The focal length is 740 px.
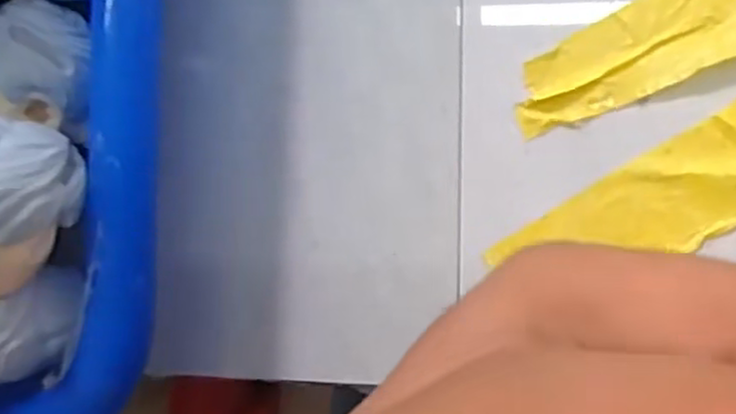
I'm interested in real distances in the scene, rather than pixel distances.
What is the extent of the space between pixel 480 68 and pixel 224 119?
4.9 cm

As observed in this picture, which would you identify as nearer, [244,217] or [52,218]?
[52,218]

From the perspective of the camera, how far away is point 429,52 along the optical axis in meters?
0.142

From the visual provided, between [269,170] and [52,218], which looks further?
[269,170]

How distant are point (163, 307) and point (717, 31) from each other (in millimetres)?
108

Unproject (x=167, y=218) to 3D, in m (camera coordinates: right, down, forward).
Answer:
(-0.033, 0.002, 0.133)

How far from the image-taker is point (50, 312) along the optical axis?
136 mm

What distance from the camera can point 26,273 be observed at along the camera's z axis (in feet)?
0.416

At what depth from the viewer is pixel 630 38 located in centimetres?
13.0

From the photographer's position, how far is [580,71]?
0.435ft

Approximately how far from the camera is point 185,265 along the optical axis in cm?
13.6

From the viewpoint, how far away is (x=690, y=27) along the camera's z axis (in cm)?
12.7

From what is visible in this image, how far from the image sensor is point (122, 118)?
0.418ft

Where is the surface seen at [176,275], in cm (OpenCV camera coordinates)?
(-3.2, 1.2, 13.4)

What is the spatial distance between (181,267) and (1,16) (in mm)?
50

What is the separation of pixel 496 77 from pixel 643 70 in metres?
0.027

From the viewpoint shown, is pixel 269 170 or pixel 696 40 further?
pixel 269 170

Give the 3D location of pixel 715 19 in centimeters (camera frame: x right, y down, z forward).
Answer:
(6.3, -3.4, 12.6)

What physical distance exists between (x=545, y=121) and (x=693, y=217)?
3.2 cm

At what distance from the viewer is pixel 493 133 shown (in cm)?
14.0
